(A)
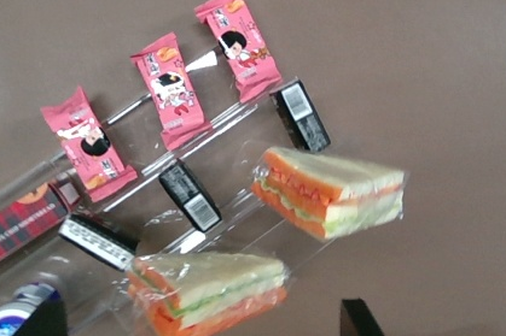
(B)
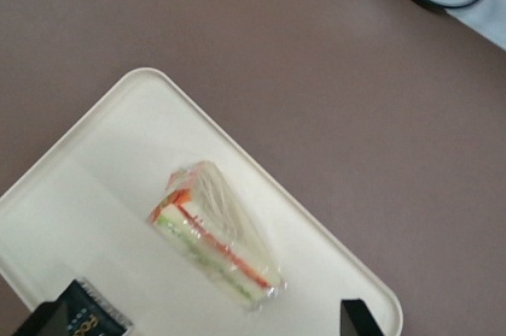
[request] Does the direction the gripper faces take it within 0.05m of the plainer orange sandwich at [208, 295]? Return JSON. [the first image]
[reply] {"value": false}
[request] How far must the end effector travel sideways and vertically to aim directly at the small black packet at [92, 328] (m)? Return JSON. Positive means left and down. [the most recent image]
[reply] {"left_m": 0.128, "down_m": 0.155}
